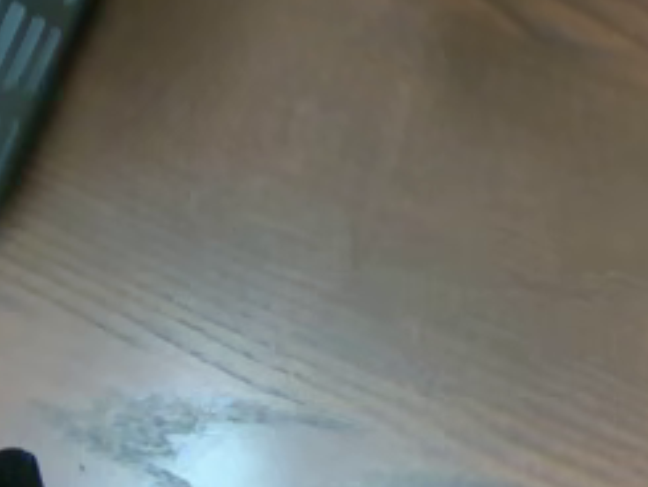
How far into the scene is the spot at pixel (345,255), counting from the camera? about 37 cm
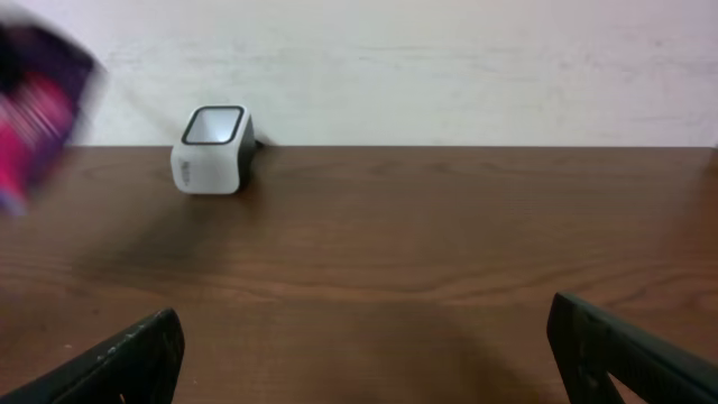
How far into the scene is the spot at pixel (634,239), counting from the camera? about 39 cm
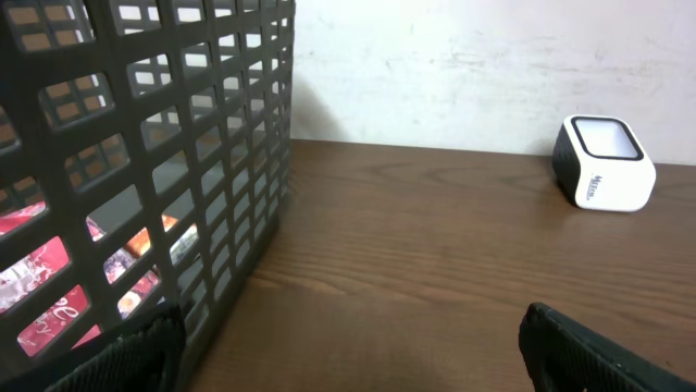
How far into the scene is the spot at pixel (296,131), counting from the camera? about 61 cm
